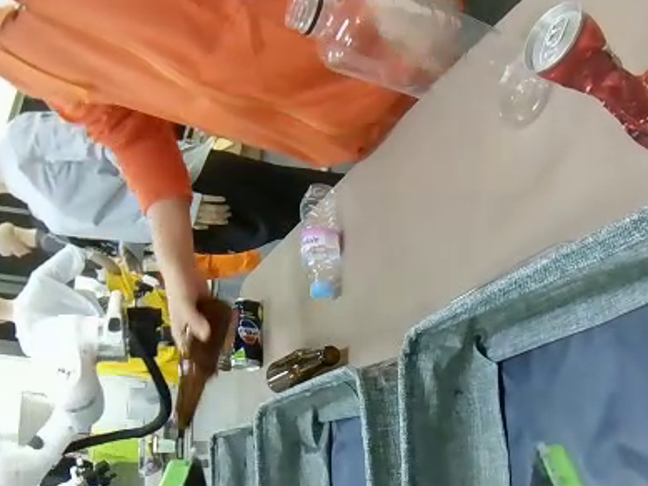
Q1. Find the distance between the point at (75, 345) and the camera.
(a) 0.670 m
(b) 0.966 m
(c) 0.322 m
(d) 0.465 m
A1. b

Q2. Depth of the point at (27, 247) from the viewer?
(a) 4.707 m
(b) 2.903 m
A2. b

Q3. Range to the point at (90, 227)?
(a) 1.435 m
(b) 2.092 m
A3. a

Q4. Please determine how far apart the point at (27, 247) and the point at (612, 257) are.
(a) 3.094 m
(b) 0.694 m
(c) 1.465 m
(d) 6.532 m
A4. a

